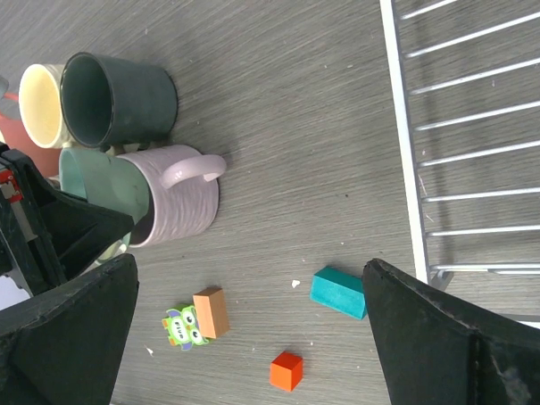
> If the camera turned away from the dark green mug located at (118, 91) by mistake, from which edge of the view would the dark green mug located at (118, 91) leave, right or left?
Left
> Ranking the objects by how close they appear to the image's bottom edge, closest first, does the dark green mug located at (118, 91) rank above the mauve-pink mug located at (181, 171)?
No
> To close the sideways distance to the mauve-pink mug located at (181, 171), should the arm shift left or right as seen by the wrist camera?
Left
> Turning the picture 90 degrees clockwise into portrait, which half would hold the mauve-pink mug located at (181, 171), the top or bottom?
Top
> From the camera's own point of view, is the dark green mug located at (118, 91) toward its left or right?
Left
